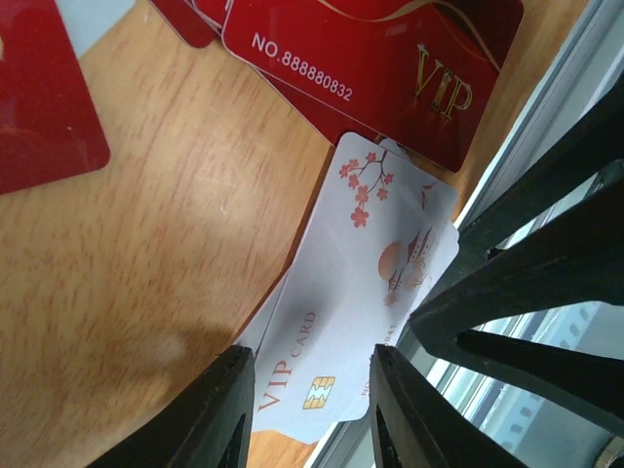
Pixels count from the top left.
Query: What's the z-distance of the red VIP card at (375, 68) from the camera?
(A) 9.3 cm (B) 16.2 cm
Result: A
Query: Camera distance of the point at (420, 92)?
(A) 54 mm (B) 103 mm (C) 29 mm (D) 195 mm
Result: B
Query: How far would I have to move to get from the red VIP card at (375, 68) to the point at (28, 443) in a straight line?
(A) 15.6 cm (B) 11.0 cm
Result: B
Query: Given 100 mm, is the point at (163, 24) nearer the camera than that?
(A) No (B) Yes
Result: B
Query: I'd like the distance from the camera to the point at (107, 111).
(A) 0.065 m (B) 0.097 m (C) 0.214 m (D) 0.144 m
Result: A
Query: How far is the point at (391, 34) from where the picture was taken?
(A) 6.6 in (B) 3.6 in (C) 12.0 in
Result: B
